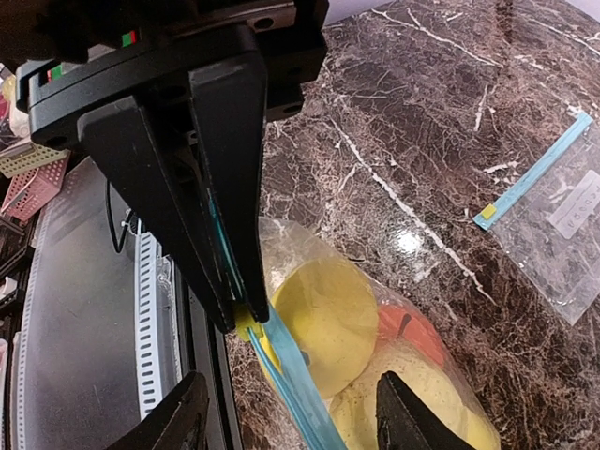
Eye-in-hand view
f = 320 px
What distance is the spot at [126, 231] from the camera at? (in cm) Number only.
43.7
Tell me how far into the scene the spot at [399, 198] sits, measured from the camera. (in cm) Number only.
29.8
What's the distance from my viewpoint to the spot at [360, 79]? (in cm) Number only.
40.3
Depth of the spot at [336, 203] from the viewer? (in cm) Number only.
32.4
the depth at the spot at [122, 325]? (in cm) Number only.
35.8
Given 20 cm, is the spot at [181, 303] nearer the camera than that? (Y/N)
N.
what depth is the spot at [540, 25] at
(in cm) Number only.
32.8
